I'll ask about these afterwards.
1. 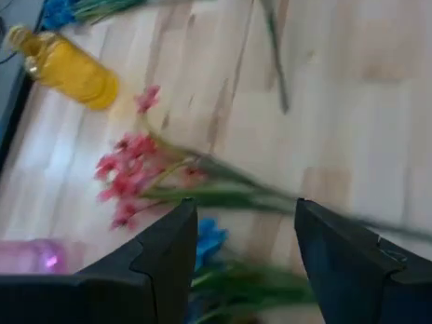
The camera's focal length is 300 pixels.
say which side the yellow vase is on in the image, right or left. left
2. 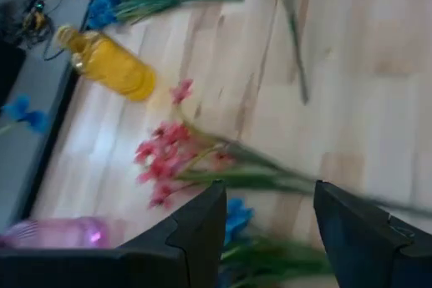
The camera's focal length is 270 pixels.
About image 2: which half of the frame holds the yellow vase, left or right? left
